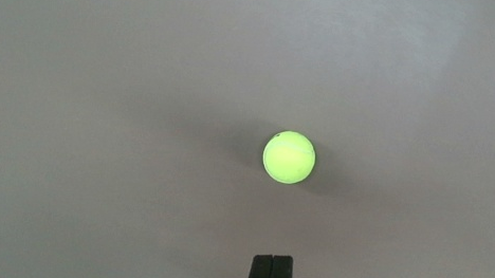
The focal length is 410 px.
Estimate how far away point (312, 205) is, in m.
0.535
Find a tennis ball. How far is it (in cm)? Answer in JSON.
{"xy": [288, 153], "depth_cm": 49.9}
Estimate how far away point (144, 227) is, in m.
0.543
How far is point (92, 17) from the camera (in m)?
0.510
